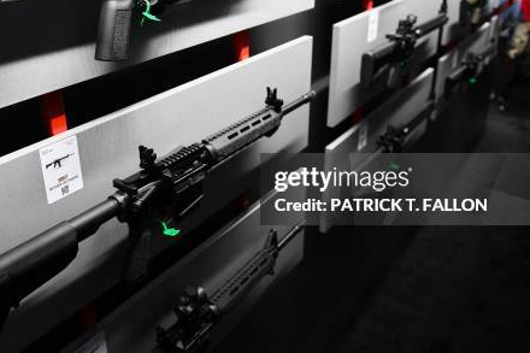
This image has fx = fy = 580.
measured distance the white label card at pixel (62, 169) to the white display board at pixel (375, 131) = 5.0 feet.
measured distance point (310, 170) to point (358, 64) = 1.3 feet.
measured distance point (92, 272) to point (146, 87) = 1.4 feet.
sensor-to-white display board at pixel (375, 131) distance = 7.5 feet.
